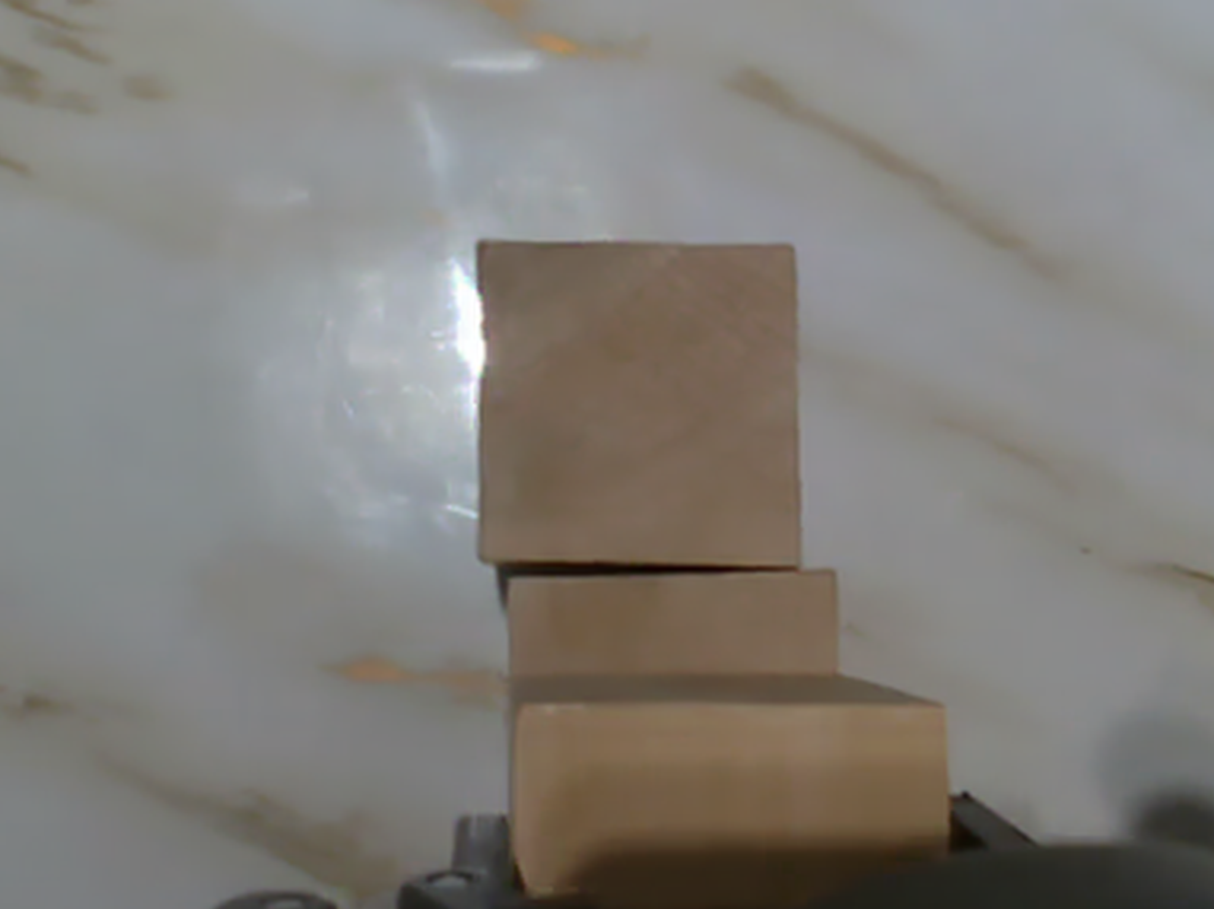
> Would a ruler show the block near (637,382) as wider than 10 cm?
No
